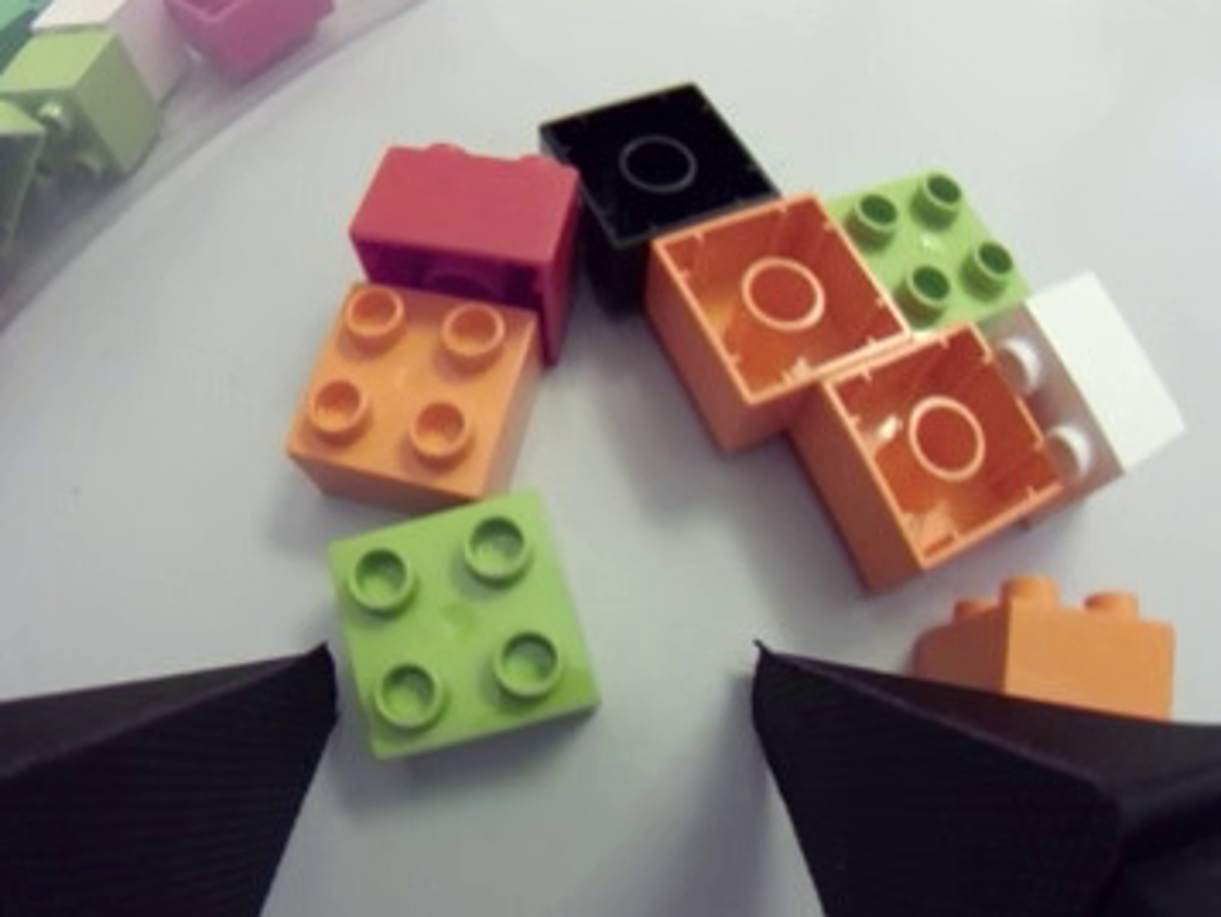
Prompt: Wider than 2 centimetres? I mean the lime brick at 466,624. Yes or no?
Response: yes

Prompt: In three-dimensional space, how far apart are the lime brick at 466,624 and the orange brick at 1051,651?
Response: 7.9 centimetres

